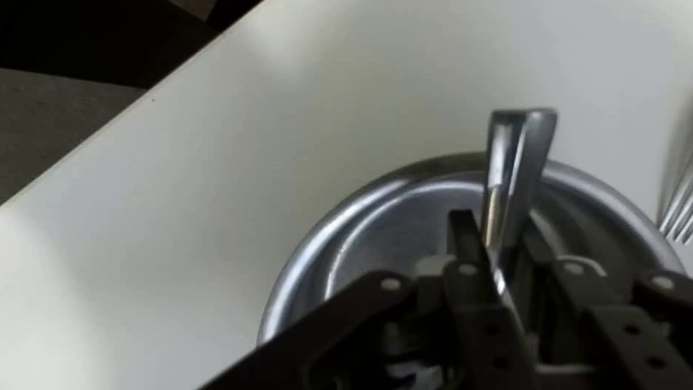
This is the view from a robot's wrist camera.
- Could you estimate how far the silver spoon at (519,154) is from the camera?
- ~13.8 cm
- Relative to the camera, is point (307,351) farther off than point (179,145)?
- no
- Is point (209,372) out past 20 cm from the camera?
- yes
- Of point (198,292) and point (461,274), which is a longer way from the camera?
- point (198,292)
